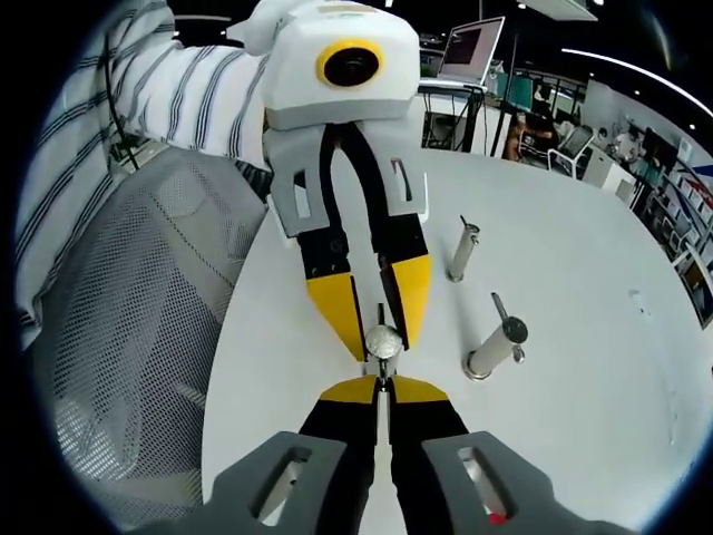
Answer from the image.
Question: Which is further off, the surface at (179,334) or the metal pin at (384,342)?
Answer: the surface at (179,334)

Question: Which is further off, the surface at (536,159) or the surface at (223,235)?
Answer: the surface at (536,159)

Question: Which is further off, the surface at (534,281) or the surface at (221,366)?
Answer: the surface at (534,281)

